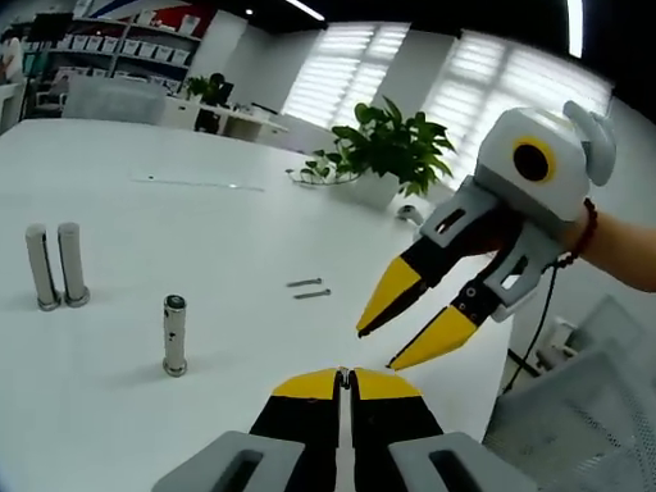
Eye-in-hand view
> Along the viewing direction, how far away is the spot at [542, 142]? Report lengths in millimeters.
97 millimeters
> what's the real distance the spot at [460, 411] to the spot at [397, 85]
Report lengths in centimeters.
308 centimeters
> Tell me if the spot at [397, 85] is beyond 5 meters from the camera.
no
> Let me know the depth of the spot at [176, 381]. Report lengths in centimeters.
15 centimeters
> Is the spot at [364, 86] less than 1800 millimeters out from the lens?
no
